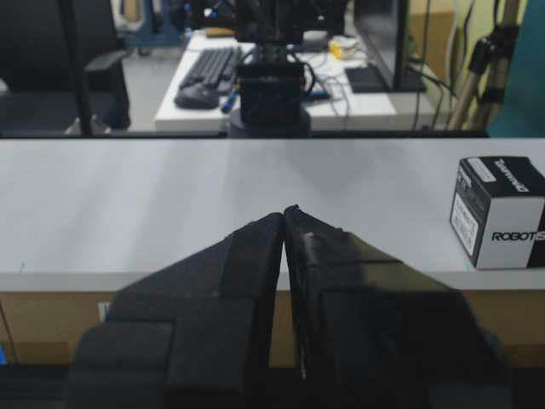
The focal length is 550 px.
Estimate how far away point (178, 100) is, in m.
1.226
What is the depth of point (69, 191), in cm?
46.2
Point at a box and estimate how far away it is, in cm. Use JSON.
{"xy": [498, 212], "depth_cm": 34.1}
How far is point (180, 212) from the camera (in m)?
0.429
